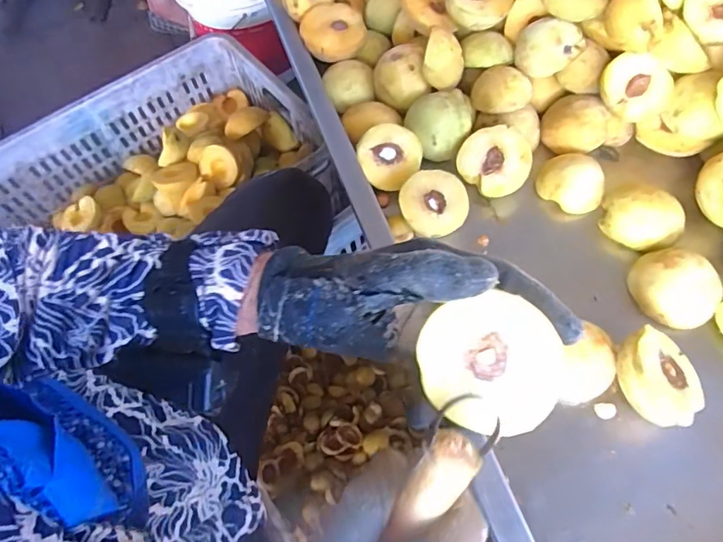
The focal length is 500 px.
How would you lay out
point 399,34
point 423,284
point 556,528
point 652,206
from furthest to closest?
point 399,34 → point 652,206 → point 556,528 → point 423,284

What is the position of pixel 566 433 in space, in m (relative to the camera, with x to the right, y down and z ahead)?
(0.155, 0.121, 0.397)

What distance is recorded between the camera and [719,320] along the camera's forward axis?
1.369 feet

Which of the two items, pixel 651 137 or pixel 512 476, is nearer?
pixel 512 476

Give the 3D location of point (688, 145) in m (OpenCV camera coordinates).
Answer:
(0.317, -0.124, 0.476)

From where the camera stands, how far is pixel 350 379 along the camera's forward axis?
30.39 inches

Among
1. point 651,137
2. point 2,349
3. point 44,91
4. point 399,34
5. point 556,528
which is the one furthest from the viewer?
point 44,91

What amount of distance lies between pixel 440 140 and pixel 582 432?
0.282 meters

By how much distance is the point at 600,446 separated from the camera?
392 mm

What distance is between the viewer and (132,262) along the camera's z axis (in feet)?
1.009

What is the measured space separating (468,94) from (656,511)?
39.5cm

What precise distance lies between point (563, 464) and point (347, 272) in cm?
24.6

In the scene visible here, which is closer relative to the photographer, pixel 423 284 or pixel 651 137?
pixel 423 284

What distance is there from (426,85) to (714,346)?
348 mm

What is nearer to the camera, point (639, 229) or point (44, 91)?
point (639, 229)

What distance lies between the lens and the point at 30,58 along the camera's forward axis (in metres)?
1.308

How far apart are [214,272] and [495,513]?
232 mm

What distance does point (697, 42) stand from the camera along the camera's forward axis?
435 millimetres

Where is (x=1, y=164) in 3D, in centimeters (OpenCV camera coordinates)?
(-56.1, -17.0, 76.5)

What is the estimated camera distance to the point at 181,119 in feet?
2.757

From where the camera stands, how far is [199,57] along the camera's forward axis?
33.01 inches

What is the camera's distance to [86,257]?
0.307 m

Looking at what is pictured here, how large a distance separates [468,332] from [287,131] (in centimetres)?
64.4
